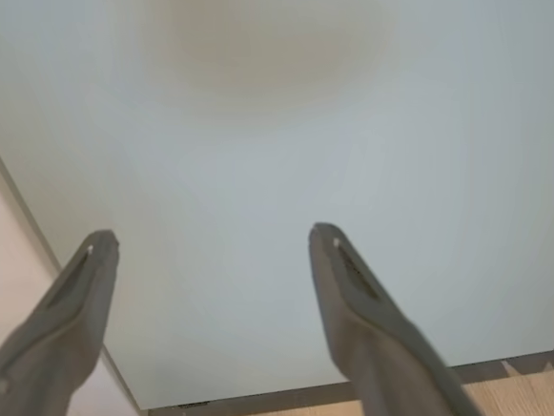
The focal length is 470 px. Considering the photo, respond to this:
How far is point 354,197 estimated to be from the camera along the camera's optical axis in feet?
1.08

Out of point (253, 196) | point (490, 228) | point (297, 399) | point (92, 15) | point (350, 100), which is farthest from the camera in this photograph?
point (297, 399)

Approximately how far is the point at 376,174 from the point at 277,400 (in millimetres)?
352

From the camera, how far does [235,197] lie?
0.31 meters

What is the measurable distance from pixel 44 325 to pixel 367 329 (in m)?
0.06

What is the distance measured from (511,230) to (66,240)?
0.33 meters

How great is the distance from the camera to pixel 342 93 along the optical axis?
10.82 inches

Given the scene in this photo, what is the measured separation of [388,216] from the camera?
34.6 centimetres

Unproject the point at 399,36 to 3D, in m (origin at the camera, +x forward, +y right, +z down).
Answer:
(0.258, 0.065, -0.092)

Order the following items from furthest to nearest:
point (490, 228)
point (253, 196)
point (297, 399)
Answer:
point (297, 399) > point (490, 228) > point (253, 196)

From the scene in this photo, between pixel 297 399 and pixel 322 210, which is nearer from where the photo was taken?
pixel 322 210

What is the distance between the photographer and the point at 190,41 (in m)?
0.24

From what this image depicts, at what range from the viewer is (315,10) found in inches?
9.47

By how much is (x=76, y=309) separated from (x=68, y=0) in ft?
0.63

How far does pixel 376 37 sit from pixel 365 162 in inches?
3.26

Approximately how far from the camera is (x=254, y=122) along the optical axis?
27.7 centimetres

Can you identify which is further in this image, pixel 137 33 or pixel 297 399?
pixel 297 399

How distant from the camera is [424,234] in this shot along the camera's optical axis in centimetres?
36.4

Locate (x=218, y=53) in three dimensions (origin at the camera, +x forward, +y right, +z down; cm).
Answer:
(24.6, -3.1, -8.2)

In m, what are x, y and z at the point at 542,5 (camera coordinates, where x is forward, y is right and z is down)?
(0.262, 0.142, -0.109)

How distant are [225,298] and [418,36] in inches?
9.23

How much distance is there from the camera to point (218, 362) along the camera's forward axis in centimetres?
43.7

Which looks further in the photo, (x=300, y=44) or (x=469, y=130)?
(x=469, y=130)
